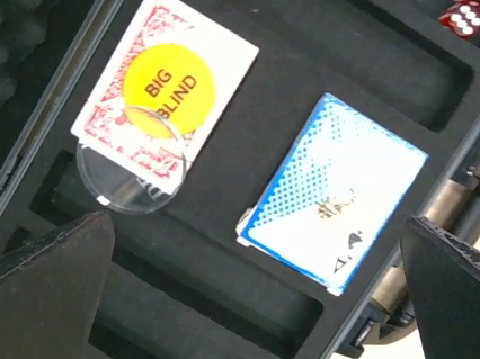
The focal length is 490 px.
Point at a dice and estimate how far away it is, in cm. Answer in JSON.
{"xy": [461, 18], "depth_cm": 26.8}
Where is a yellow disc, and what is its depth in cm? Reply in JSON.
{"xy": [169, 82], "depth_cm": 25.6}
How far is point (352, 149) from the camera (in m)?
0.26
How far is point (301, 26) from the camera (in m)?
0.28
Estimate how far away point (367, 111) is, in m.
0.27
